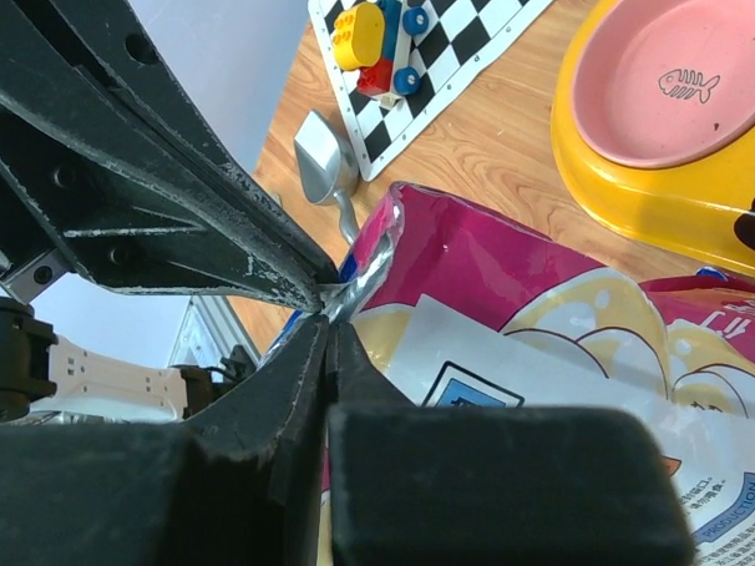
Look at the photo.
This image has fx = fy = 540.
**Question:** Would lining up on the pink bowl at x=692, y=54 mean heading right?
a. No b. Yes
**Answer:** b.

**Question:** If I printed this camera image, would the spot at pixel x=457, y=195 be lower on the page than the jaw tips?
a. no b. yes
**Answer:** a.

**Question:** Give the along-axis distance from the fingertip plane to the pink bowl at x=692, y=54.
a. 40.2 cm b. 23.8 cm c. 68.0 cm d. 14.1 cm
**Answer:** b.

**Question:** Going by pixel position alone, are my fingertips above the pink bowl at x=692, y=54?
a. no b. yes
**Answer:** a.

